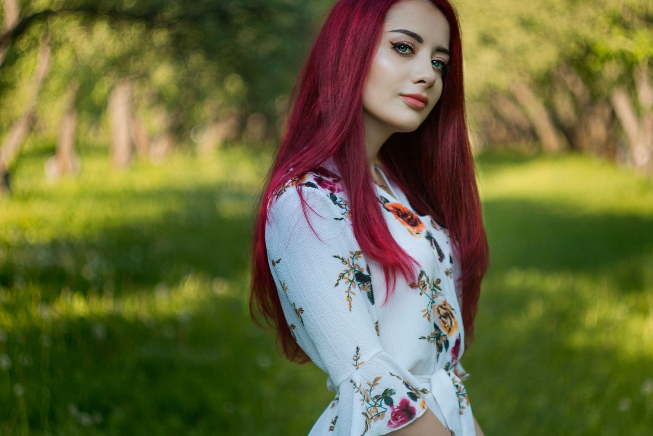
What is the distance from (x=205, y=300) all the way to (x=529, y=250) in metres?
5.86

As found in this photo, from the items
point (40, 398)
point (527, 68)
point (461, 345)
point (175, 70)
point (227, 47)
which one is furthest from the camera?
point (527, 68)

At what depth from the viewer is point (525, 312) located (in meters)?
7.63

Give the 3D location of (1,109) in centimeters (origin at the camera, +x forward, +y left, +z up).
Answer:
(2045, 842, 281)

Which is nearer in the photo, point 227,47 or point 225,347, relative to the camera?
point 225,347

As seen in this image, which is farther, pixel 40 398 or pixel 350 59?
pixel 40 398

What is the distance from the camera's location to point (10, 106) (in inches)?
806

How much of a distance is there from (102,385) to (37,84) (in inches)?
414

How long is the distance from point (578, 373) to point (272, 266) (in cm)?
450

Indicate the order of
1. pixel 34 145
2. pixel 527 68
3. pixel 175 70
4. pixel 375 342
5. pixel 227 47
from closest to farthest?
pixel 375 342 → pixel 227 47 → pixel 175 70 → pixel 527 68 → pixel 34 145

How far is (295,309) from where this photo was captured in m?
1.86

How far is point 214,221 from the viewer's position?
1216 centimetres

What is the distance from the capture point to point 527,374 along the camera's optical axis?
605 centimetres

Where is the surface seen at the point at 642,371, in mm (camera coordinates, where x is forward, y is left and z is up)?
(5430, -2225, -1081)

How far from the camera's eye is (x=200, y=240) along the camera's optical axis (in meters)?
10.5

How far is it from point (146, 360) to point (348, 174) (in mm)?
3860

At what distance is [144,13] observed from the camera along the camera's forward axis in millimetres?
9808

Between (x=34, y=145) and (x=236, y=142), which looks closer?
(x=34, y=145)

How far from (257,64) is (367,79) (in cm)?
909

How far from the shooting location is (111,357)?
206 inches

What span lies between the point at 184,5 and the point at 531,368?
6.33 metres

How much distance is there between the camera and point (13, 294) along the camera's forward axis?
569 centimetres

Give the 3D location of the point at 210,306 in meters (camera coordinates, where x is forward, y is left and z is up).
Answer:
(7.09, 1.05, -0.81)
